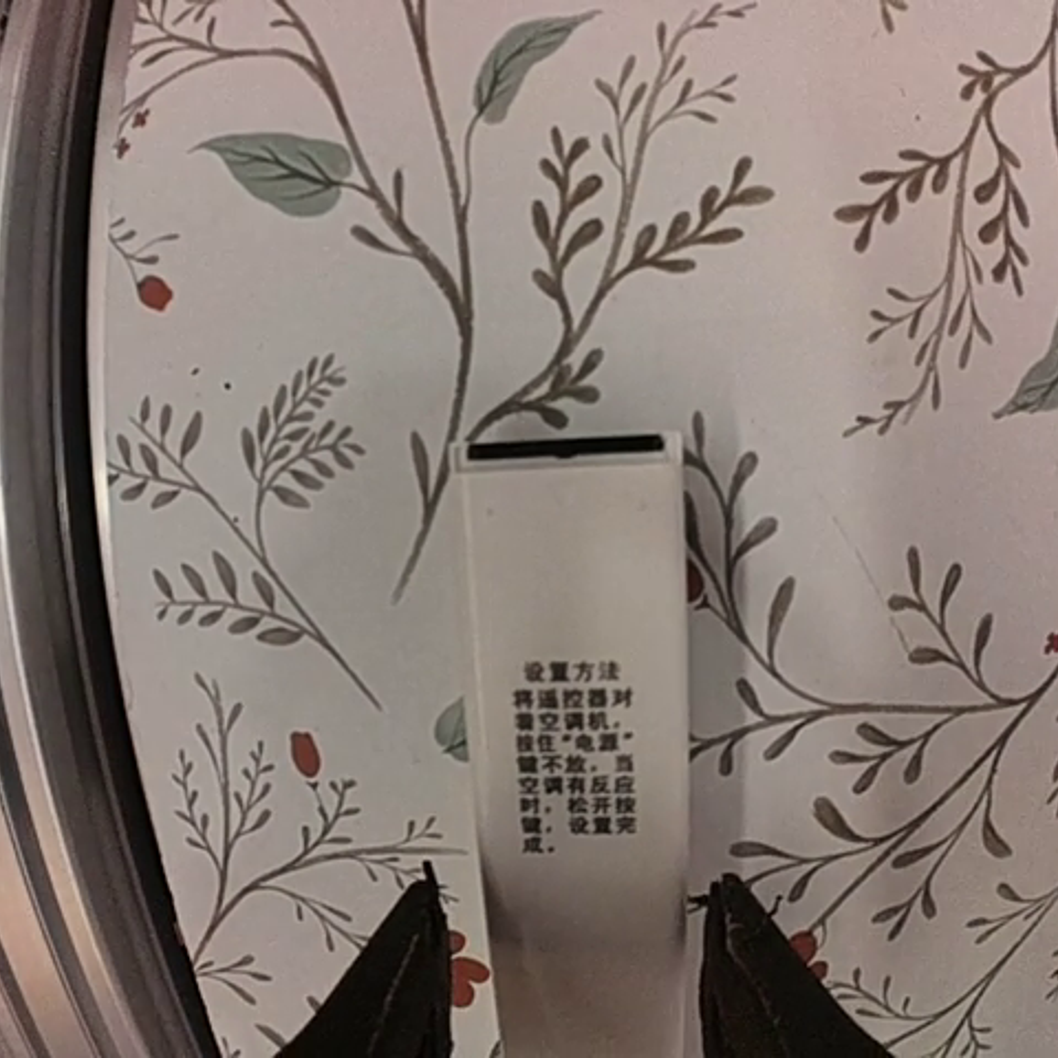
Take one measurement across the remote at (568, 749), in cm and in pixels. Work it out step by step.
Physical size: about 2.8 cm
Edge pixels: (469, 754), (687, 744)
Size in the image = sqrt((687 - 469)^2 + (754 - 744)^2) = 218 px
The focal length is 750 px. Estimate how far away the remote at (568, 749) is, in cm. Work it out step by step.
Depth = focal length * physical size / size in the image = 750 * 2.8 / 218 = 9.6 cm
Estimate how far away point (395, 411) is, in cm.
11.7
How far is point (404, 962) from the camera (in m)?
0.07
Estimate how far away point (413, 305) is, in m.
0.12
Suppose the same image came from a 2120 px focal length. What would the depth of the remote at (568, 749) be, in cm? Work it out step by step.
Depth = focal length * physical size / size in the image = 2120 * 2.8 / 218 = 27.2 cm
